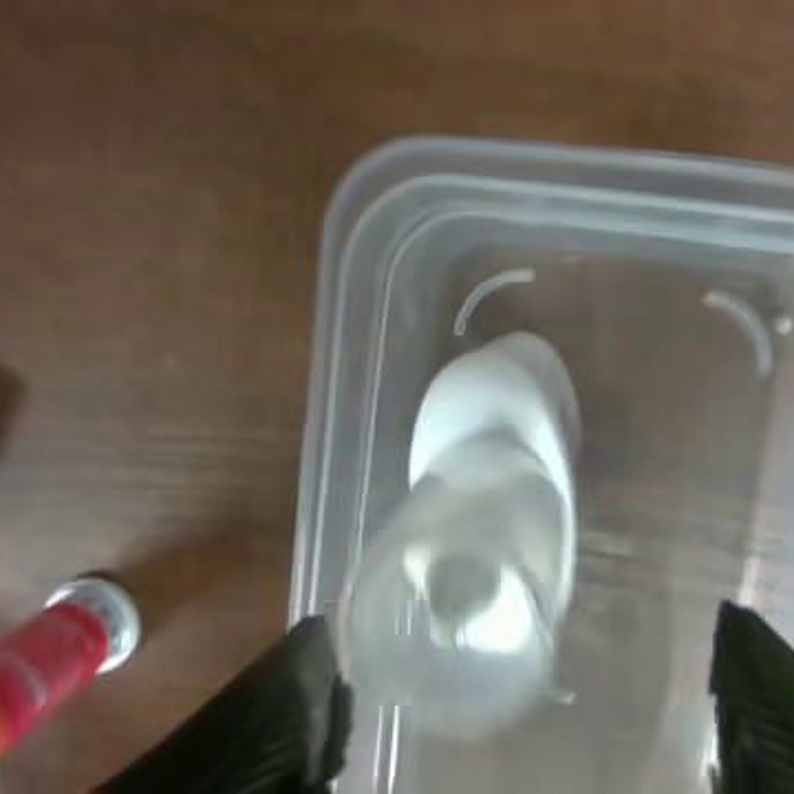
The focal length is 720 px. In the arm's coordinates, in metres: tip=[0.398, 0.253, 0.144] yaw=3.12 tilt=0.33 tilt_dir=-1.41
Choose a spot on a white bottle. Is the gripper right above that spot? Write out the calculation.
White bottle: at (428, 618)
Where the gripper would land: (493, 650)
Offset right in the picture ~ -0.008 m
Offset up in the picture ~ 0.005 m
Picture right, in the arm's axes = (cos(yaw), sin(yaw)) = (cos(3.12), sin(3.12)) = (-1.000, 0.022)
Picture up, in the arm's axes = (-sin(yaw), cos(yaw)) = (-0.022, -1.000)
Move = offset right * picture right + offset up * picture up = -0.008 * (-1.000, 0.022) + 0.005 * (-0.022, -1.000) = (0.008, -0.005) m
Goal = tip + move = (0.398, 0.253) + (0.008, -0.005) = (0.406, 0.248) m
Length of the move = sqrt(0.008**2 + (-0.005)**2) = 0.009 m
Lined up (within 0.02 m)? 0.009 < 0.02, so yes
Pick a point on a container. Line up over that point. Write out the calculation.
Container: at (792, 316)
Where the gripper would land: (493, 650)
Offset right in the picture ~ 0.087 m
Offset up in the picture ~ 0.047 m
Picture right, in the arm's axes = (cos(yaw), sin(yaw)) = (cos(3.12), sin(3.12)) = (-1.000, 0.022)
Picture up, in the arm's axes = (-sin(yaw), cos(yaw)) = (-0.022, -1.000)
Move = offset right * picture right + offset up * picture up = 0.087 * (-1.000, 0.022) + 0.047 * (-0.022, -1.000) = (-0.088, -0.045) m
Goal = tip + move = (0.398, 0.253) + (-0.088, -0.045) = (0.310, 0.208) m
Length of the move = sqrt((-0.088)**2 + (-0.045)**2) = 0.099 m
Already lined up (within 0.02 m)? 0.099 >= 0.02, so no
